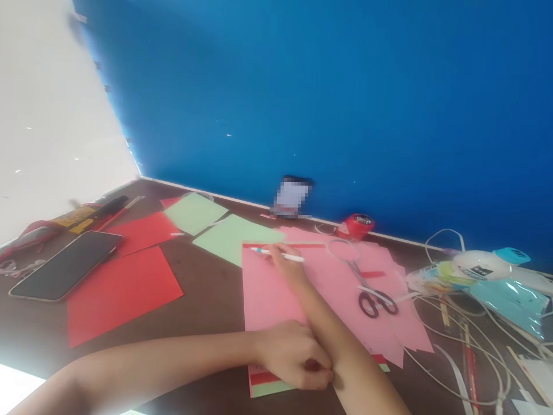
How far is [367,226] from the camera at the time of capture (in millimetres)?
461

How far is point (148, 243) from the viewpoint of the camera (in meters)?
0.38

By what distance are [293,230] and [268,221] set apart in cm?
7.7

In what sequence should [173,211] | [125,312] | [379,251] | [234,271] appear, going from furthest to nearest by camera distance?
[379,251] → [173,211] → [234,271] → [125,312]

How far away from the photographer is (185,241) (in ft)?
1.32

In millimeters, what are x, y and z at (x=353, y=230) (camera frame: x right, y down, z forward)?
(193, 78, 481)

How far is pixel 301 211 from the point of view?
53.5 centimetres

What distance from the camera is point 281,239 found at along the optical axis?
46.7cm

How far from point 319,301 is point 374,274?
0.18 m

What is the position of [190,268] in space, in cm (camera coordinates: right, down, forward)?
(-17.2, 16.3, 35.6)

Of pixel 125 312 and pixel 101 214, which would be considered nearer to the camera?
pixel 125 312

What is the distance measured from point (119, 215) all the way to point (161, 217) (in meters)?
0.09

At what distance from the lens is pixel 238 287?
34.2 centimetres

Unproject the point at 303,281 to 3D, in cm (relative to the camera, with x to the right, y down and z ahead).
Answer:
(4.8, 17.7, 33.5)

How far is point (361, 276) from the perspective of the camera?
42.2cm

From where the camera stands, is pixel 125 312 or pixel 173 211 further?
pixel 173 211

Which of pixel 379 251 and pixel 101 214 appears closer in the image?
pixel 101 214

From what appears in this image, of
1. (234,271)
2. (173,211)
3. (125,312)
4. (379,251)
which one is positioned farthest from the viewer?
(379,251)

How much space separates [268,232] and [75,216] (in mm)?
445

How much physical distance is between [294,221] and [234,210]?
0.586 feet

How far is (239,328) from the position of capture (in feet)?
0.94

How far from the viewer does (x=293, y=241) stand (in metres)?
0.47

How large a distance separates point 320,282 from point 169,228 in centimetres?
37.5
